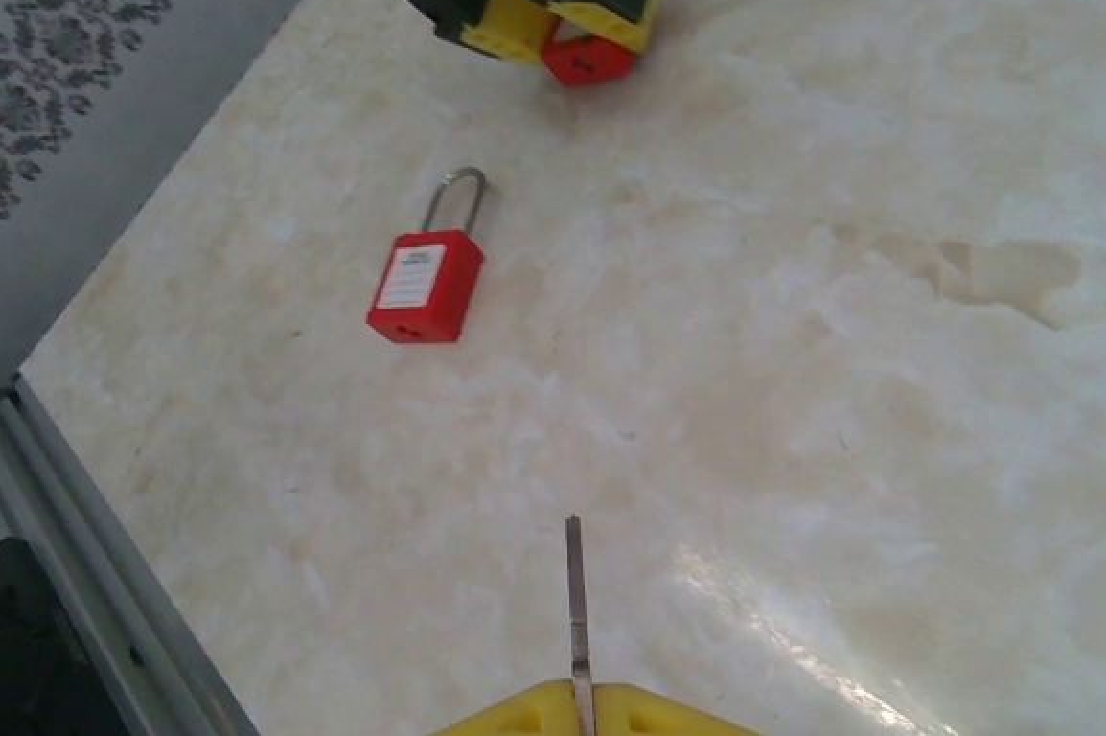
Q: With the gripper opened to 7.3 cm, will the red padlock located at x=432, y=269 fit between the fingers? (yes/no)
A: yes
